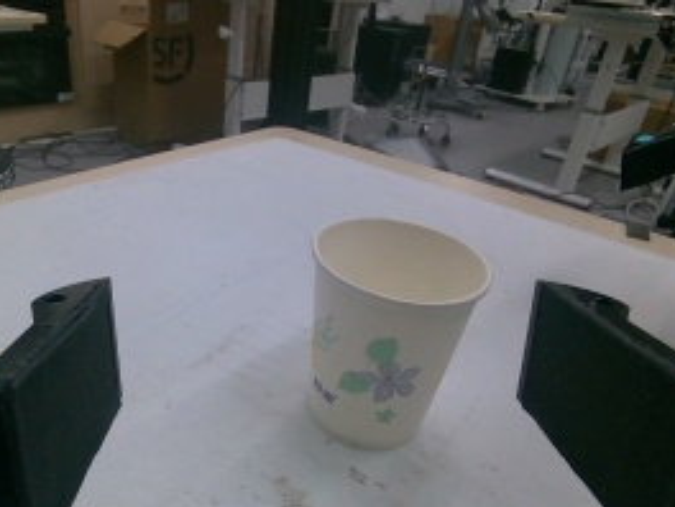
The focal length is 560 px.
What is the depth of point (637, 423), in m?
0.07
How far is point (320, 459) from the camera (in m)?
0.23
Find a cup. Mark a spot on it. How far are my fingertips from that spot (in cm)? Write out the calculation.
Where the fingertips would meet: at (318, 343), depth ≈ 11.4 cm
Cup: at (400, 275), depth ≈ 24.7 cm
Forward = object depth − fingertip depth = 24.7 − 11.4 = 13.3 cm
Right of the fingertips ≈ 4.8 cm
Down from the fingertips ≈ -2.1 cm
Distance = √(forward² + right² + down²) = √(13.3² + 4.8² + (-2.1)²) = 14.3 cm
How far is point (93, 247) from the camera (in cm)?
37.6
